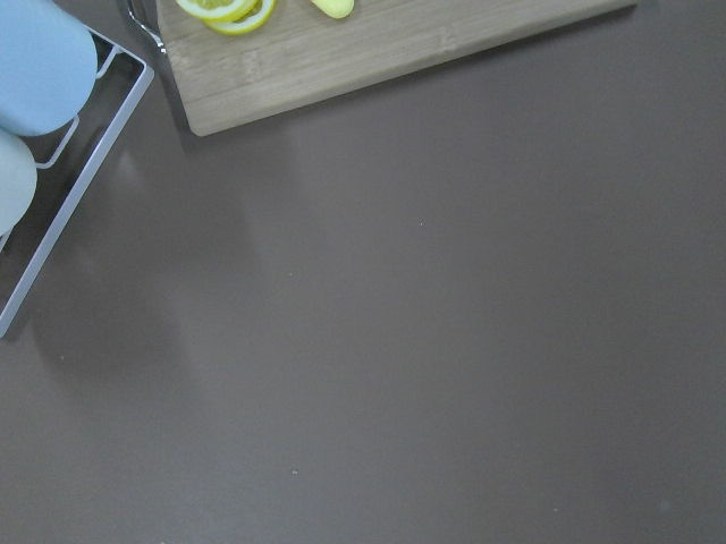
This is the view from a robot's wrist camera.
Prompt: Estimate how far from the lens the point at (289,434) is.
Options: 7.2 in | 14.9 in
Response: 14.9 in

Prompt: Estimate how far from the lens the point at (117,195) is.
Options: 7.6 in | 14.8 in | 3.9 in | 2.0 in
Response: 14.8 in

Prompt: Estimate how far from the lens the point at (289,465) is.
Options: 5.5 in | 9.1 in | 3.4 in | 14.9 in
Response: 14.9 in

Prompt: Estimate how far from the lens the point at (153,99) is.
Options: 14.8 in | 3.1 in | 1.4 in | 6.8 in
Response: 14.8 in

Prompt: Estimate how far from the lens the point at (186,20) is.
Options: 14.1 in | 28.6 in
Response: 14.1 in

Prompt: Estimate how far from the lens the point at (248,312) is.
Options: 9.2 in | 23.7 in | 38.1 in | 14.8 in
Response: 14.8 in

